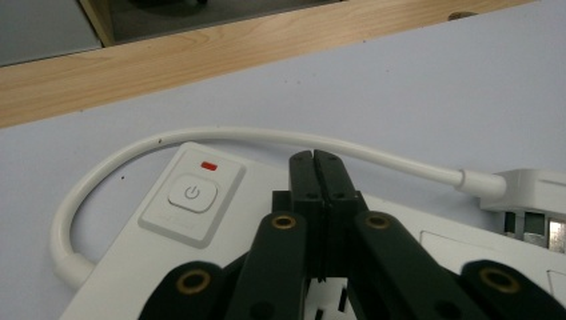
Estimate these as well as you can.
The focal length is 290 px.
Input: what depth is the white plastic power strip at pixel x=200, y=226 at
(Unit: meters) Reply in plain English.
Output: It's roughly 0.106 metres from the lens.
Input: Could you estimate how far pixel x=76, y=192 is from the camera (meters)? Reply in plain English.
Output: Somewhere near 0.134 metres.
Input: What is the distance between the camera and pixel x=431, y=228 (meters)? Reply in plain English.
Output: The depth is 0.110 metres.
